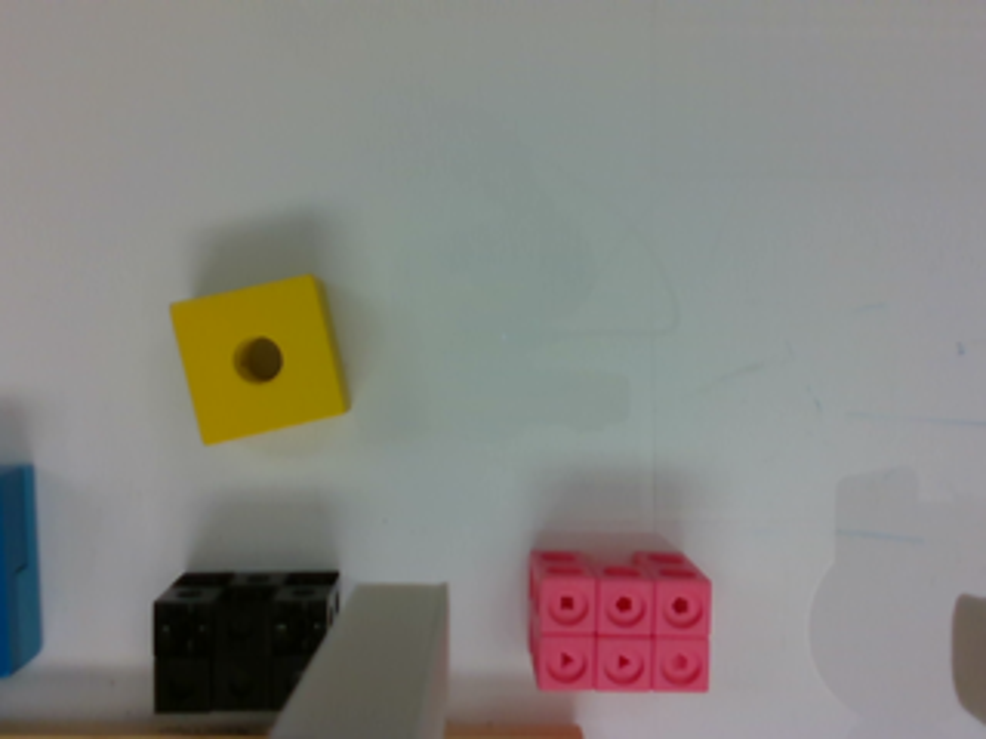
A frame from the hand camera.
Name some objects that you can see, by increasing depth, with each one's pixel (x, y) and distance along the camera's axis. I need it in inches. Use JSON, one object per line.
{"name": "black cube block", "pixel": [186, 614], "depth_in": 12.6}
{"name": "black cube block", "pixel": [244, 608], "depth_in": 12.6}
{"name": "black cube block", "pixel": [288, 672], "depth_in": 12.6}
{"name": "black cube block", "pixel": [180, 685], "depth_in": 12.7}
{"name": "black cube block", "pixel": [241, 682], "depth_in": 12.7}
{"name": "black cube block", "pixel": [306, 608], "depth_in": 12.7}
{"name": "pink cube block", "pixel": [562, 583], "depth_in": 12.7}
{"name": "pink cube block", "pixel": [623, 592], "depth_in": 12.7}
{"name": "pink cube block", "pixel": [682, 595], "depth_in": 12.8}
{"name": "pink cube block", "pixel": [562, 660], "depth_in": 12.8}
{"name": "pink cube block", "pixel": [623, 663], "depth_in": 12.9}
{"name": "pink cube block", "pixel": [679, 663], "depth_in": 12.9}
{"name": "blue block", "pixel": [20, 574], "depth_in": 13.3}
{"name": "yellow block with hole", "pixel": [260, 358], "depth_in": 13.5}
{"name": "black cube block", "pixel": [192, 580], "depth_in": 13.6}

